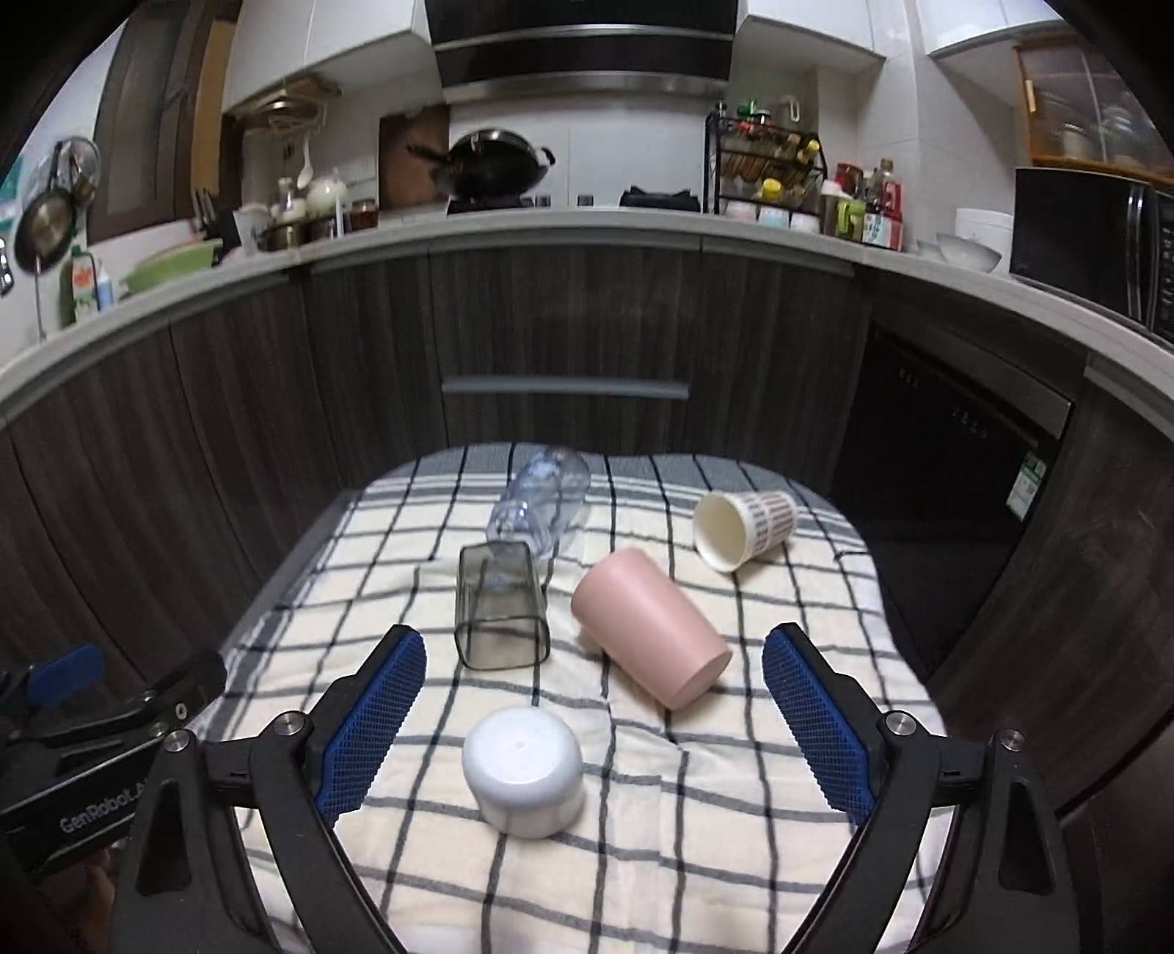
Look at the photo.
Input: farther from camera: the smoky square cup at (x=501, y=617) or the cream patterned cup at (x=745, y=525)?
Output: cream patterned cup
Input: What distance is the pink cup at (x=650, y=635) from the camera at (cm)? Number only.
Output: 28.4
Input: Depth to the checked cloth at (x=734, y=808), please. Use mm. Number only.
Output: 224
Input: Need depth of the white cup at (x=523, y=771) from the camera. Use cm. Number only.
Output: 19.2
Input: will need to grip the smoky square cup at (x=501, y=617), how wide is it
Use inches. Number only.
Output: 2.5
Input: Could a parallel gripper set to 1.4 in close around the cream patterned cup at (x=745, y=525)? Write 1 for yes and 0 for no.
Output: 0
